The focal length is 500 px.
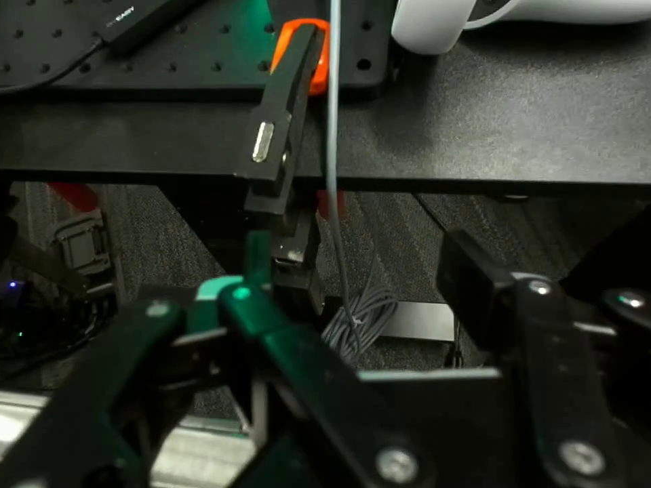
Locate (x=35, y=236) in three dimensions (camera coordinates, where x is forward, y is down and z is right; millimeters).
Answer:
(1300, -19, -789)

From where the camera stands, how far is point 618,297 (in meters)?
0.120

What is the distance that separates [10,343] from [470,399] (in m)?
1.256

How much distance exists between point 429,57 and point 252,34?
0.136m

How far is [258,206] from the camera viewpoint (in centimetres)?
28.6

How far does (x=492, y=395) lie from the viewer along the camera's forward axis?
0.299ft

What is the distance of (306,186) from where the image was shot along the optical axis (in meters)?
0.351

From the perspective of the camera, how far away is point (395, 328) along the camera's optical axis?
112.1 cm

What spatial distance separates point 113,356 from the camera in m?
0.092

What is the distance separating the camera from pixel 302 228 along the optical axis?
0.356 m

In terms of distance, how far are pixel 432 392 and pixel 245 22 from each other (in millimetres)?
356

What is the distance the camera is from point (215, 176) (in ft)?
1.164

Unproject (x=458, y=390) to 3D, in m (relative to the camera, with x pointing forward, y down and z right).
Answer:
(0.092, 0.027, 0.024)

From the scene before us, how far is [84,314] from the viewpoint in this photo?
1131 millimetres

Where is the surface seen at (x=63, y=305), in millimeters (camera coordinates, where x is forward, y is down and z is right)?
(1137, 146, -621)
